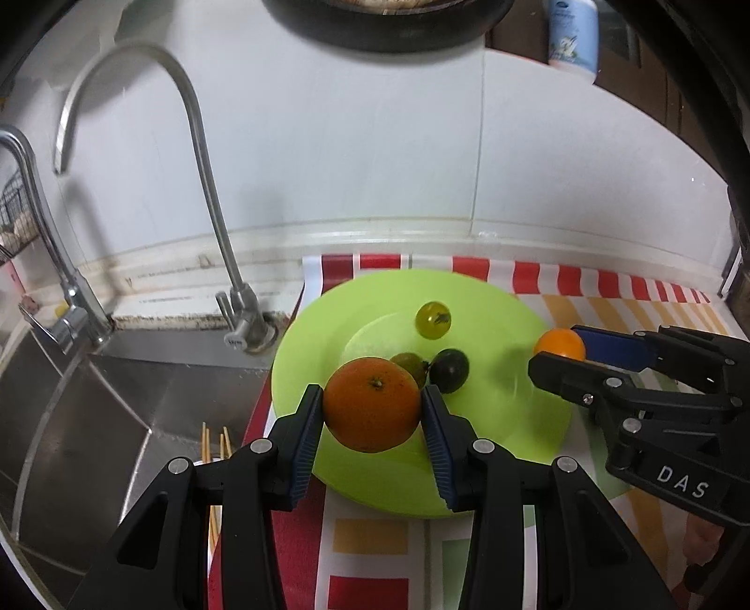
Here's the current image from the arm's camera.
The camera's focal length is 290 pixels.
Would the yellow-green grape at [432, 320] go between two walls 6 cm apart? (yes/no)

yes

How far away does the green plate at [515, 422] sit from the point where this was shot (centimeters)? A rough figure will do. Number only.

17

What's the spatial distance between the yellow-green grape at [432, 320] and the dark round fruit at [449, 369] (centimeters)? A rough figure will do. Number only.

5

